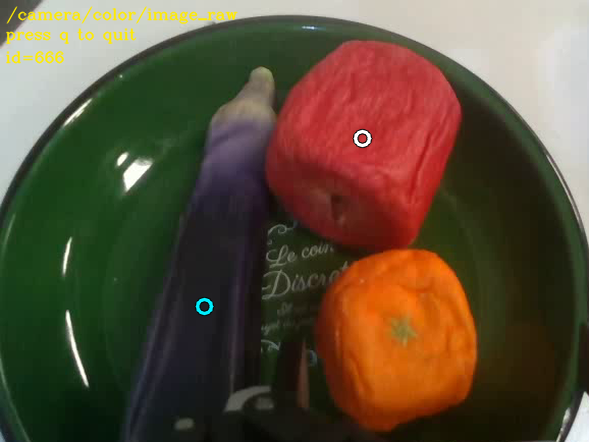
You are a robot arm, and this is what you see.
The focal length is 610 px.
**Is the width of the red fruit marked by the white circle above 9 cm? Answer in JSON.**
{"result": false}

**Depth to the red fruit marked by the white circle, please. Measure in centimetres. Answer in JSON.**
{"result_cm": 20.8}

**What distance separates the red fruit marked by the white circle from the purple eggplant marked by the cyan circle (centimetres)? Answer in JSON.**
{"result_cm": 7.8}

